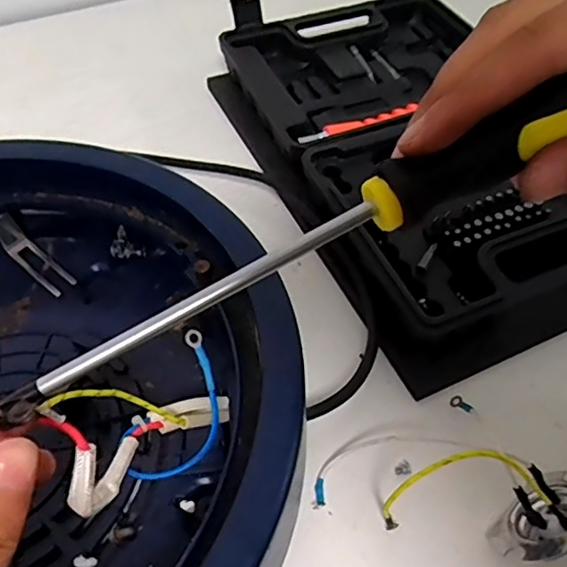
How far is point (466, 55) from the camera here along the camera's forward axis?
0.539ft

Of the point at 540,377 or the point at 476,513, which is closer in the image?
the point at 476,513

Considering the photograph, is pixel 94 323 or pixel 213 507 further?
pixel 94 323

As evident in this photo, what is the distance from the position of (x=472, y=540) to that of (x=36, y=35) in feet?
1.938

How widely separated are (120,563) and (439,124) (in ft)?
0.763

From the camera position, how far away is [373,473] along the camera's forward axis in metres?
0.299

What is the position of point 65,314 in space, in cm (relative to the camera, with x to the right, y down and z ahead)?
(-12.9, 1.8, 34.5)

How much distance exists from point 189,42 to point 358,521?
47.0 centimetres

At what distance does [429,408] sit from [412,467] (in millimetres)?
38

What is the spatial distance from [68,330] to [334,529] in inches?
7.36

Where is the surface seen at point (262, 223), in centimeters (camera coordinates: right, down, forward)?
(-1.5, -4.5, 42.8)

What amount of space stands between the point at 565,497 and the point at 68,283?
0.985ft

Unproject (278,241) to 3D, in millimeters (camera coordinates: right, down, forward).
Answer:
(-3, -31, 419)

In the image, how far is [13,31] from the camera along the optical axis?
584 millimetres

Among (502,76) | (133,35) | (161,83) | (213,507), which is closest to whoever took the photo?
(502,76)

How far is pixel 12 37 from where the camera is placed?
0.580 metres

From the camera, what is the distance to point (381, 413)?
0.318 metres

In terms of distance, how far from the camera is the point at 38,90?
20.53 inches

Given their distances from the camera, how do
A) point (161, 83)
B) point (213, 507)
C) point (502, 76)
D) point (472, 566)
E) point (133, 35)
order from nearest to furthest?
1. point (502, 76)
2. point (213, 507)
3. point (472, 566)
4. point (161, 83)
5. point (133, 35)

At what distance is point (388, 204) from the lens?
0.168 m

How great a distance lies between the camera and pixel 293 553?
0.896 feet

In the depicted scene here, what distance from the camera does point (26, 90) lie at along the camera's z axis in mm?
522

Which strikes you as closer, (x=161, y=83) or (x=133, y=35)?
(x=161, y=83)
